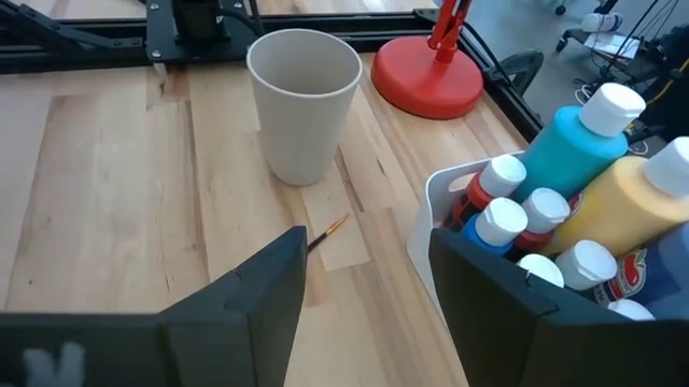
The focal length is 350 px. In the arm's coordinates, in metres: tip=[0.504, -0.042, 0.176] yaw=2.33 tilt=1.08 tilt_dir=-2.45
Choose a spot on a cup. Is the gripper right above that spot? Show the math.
Cup: pixel (304, 102)
Spot straight below the gripper: below the picture
Error right in the picture ≈ -0.031 m
Error up in the picture ≈ 0.152 m
Picture right, in the arm's axes = (cos(yaw), sin(yaw)) = (cos(2.33), sin(2.33)) = (-0.688, 0.725)
Picture up, in the arm's axes = (-sin(yaw), cos(yaw)) = (-0.725, -0.688)
Move = error right × picture right + error up × picture up = -0.031 × (-0.688, 0.725) + 0.152 × (-0.725, -0.688) = (-0.089, -0.127) m
New position = tip + move = (0.504, -0.042) + (-0.089, -0.127) = (0.415, -0.169) m
Length of the move = √((-0.089)² + (-0.127)²) = 0.155 m
Lined up (within 0.02 m)? 0.155 ≥ 0.02, so no
